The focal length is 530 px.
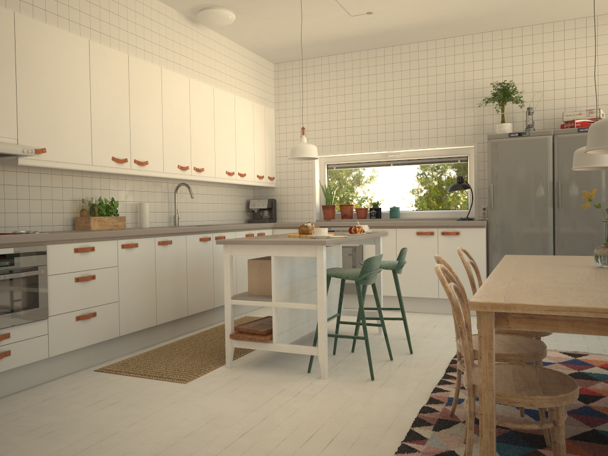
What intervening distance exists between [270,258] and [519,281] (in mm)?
1991

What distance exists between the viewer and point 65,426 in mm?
2595

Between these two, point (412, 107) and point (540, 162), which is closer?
point (540, 162)

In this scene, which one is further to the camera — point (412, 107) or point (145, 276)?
point (412, 107)

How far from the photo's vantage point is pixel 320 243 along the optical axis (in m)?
3.21

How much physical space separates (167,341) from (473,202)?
350cm

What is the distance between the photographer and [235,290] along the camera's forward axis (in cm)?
523

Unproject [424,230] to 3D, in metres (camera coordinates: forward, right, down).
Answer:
(5.26, 1.21, 0.07)

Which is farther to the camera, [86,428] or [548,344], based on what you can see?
[548,344]

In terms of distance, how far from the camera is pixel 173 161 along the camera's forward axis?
15.5ft

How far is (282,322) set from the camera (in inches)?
138

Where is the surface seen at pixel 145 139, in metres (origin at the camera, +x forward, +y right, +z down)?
(4.39, -1.32, -0.71)

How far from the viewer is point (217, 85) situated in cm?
538

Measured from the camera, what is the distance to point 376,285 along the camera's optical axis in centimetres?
442

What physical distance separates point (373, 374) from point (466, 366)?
1598mm

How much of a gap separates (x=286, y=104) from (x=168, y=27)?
2064 mm

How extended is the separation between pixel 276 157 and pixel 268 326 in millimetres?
3315

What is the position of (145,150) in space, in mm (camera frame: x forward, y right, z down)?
(4386, -1318, -613)

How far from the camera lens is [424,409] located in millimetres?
2658

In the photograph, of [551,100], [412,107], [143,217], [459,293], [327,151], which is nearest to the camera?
[459,293]

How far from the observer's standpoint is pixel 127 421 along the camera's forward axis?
2.64m

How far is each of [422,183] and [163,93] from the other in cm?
301

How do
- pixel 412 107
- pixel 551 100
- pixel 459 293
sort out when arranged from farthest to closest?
pixel 412 107, pixel 551 100, pixel 459 293
